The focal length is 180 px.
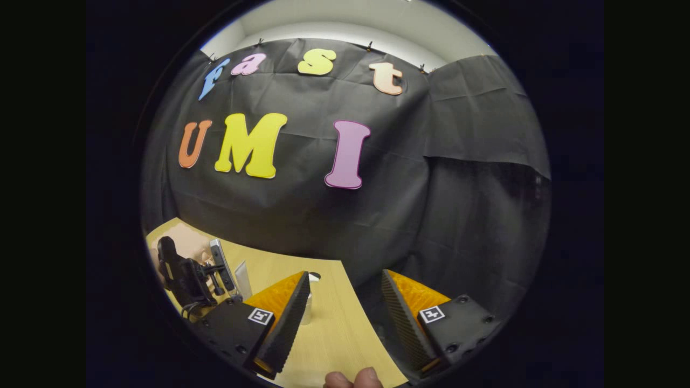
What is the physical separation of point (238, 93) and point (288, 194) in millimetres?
679

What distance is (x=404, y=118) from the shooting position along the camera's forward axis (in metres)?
0.772

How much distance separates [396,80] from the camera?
0.699 metres

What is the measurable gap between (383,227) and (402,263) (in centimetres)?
31.0

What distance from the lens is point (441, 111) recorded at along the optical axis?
73.4 cm

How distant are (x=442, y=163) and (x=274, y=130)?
0.851 metres

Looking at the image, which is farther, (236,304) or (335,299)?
(335,299)

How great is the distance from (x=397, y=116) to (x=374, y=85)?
23.3 centimetres

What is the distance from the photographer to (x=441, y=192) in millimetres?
805

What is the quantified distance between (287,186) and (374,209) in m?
0.425

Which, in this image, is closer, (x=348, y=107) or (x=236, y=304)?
(x=236, y=304)

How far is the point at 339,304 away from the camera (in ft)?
1.708

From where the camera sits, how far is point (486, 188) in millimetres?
585

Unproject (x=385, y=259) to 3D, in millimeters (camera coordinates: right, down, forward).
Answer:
(242, 309, 931)

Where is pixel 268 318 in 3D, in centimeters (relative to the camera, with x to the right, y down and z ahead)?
(-3.5, 5.9, 6.4)

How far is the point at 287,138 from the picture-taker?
688mm

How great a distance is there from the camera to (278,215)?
76.2cm

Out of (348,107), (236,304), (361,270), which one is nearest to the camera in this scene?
(236,304)

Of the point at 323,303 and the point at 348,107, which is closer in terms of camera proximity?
the point at 323,303

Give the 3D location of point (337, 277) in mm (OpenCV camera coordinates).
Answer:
(-16, 322, 698)

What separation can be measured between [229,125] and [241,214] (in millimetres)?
493

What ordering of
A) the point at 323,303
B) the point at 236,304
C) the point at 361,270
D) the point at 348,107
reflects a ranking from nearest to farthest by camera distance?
the point at 236,304
the point at 323,303
the point at 348,107
the point at 361,270

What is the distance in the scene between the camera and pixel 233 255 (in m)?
0.667
